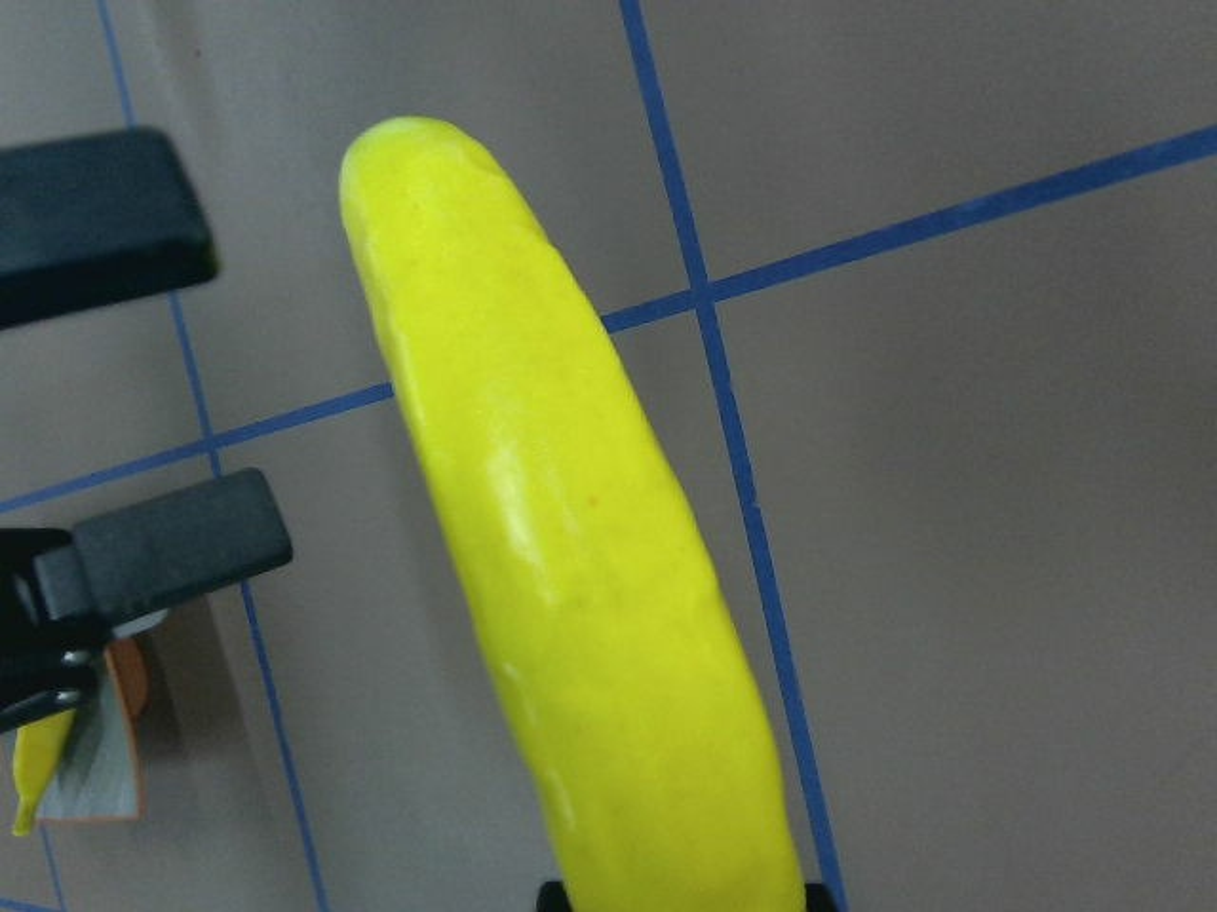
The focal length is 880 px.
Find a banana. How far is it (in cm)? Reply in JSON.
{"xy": [601, 622], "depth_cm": 12.3}
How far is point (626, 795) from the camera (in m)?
0.12
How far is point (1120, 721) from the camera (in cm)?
36.1
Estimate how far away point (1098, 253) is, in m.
0.34
